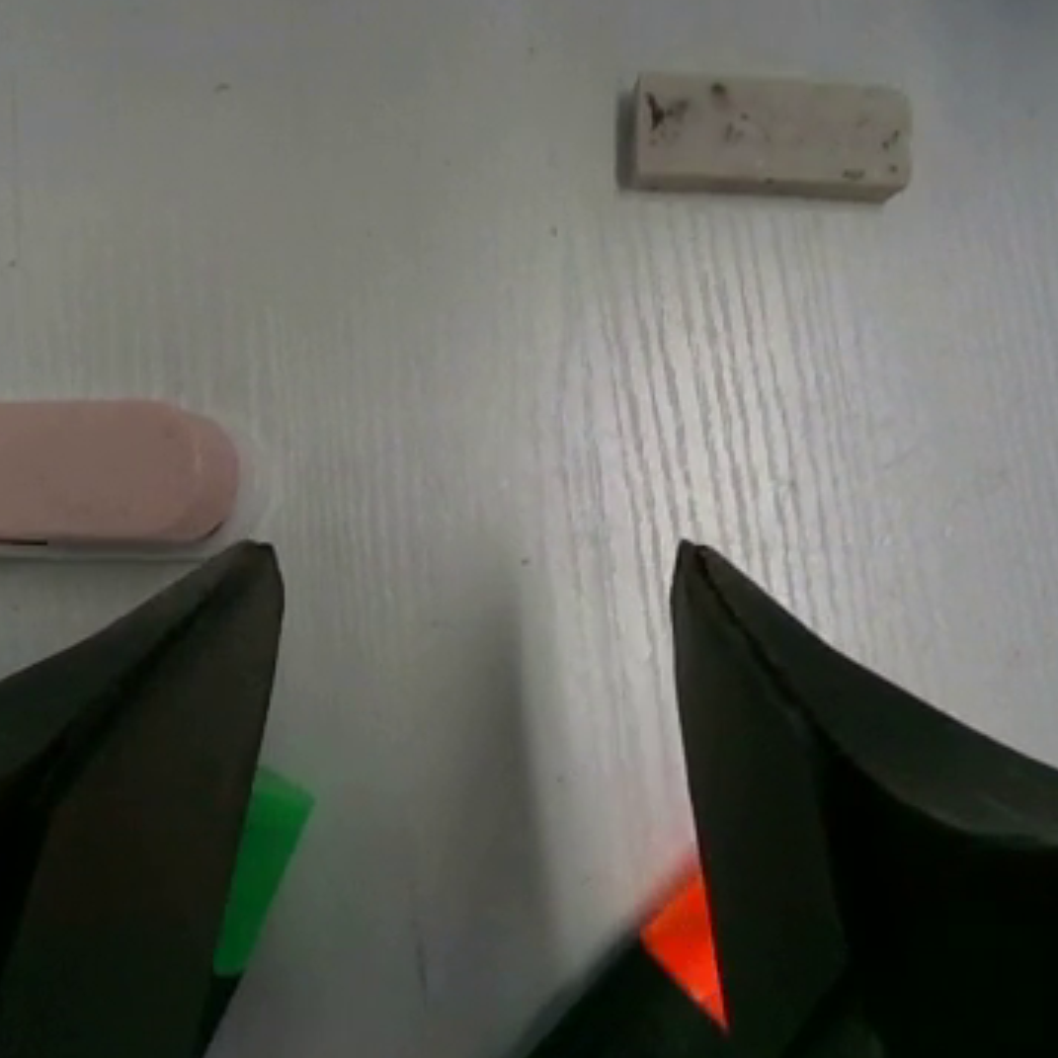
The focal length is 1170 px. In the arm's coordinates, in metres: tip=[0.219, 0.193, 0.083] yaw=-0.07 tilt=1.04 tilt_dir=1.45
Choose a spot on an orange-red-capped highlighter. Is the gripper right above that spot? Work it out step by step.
Orange-red-capped highlighter: pixel (677, 946)
Spot straight below the gripper: (461, 588)
Error right in the image ≈ 0.037 m
Error up in the image ≈ -0.063 m
Image right, in the arm's axes = (cos(yaw), sin(yaw)) = (cos(-0.07), sin(-0.07)) = (0.998, -0.070)
Image up, in the arm's axes = (-sin(yaw), cos(yaw)) = (0.070, 0.998)
Move = error right · image right + error up · image up = 0.037 · (0.998, -0.070) + (-0.063) · (0.070, 0.998) = (0.033, -0.065) m
Target = tip + move = (0.219, 0.193) + (0.033, -0.065) = (0.252, 0.128) m
Distance to move = √(0.033² + (-0.065)²) = 0.073 m
Lined up (within 0.02 m)? 0.073 ≥ 0.02, so no
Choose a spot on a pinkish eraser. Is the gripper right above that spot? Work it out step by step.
Pinkish eraser: pixel (48, 475)
Spot straight below the gripper: (461, 588)
Error right in the image ≈ -0.066 m
Error up in the image ≈ 0.016 m
Image right, in the arm's axes = (cos(yaw), sin(yaw)) = (cos(-0.07), sin(-0.07)) = (0.998, -0.070)
Image up, in the arm's axes = (-sin(yaw), cos(yaw)) = (0.070, 0.998)
Move = error right · image right + error up · image up = -0.066 · (0.998, -0.070) + 0.016 · (0.070, 0.998) = (-0.065, 0.021) m
Target = tip + move = (0.219, 0.193) + (-0.065, 0.021) = (0.154, 0.214) m
Distance to move = √((-0.065)² + 0.021²) = 0.068 m
Lined up (within 0.02 m)? 0.068 ≥ 0.02, so no
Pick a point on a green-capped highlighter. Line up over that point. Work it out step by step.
Green-capped highlighter: pixel (262, 872)
Spot straight below the gripper: (461, 588)
Error right in the image ≈ -0.035 m
Error up in the image ≈ -0.051 m
Image right, in the arm's axes = (cos(yaw), sin(yaw)) = (cos(-0.07), sin(-0.07)) = (0.998, -0.070)
Image up, in the arm's axes = (-sin(yaw), cos(yaw)) = (0.070, 0.998)
Move = error right · image right + error up · image up = -0.035 · (0.998, -0.070) + (-0.051) · (0.070, 0.998) = (-0.039, -0.048) m
Target = tip + move = (0.219, 0.193) + (-0.039, -0.048) = (0.180, 0.145) m
Distance to move = √((-0.039)² + (-0.048)²) = 0.062 m
Lined up before moving (within 0.02 m)? 0.062 ≥ 0.02, so no
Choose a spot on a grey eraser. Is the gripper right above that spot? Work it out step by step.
Grey eraser: pixel (763, 134)
Spot straight below the gripper: (461, 588)
Error right in the image ≈ 0.056 m
Error up in the image ≈ 0.086 m
Image right, in the arm's axes = (cos(yaw), sin(yaw)) = (cos(-0.07), sin(-0.07)) = (0.998, -0.070)
Image up, in the arm's axes = (-sin(yaw), cos(yaw)) = (0.070, 0.998)
Move = error right · image right + error up · image up = 0.056 · (0.998, -0.070) + 0.086 · (0.070, 0.998) = (0.062, 0.082) m
Target = tip + move = (0.219, 0.193) + (0.062, 0.082) = (0.281, 0.275) m
Distance to move = √(0.062² + 0.082²) = 0.103 m
Lined up (within 0.02 m)? 0.103 ≥ 0.02, so no
